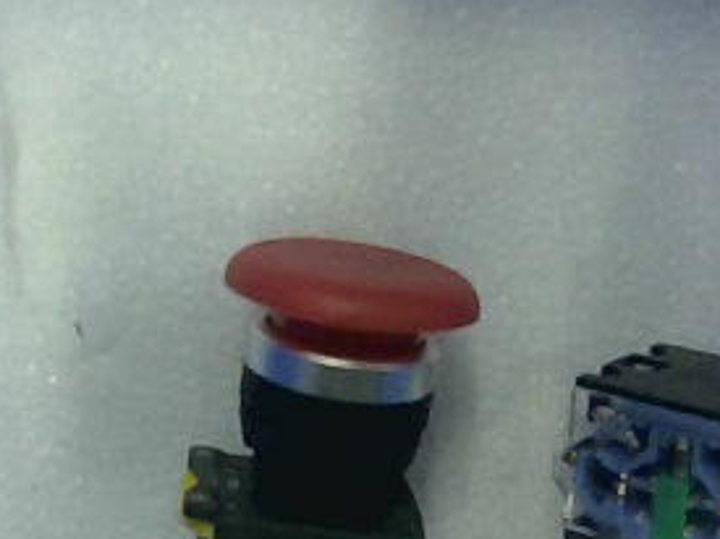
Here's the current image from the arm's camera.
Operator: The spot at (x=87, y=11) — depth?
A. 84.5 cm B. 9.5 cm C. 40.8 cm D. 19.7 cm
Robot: D
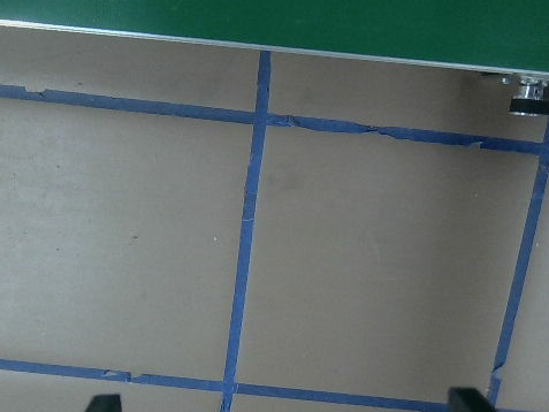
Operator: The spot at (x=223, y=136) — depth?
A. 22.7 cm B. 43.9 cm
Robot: B
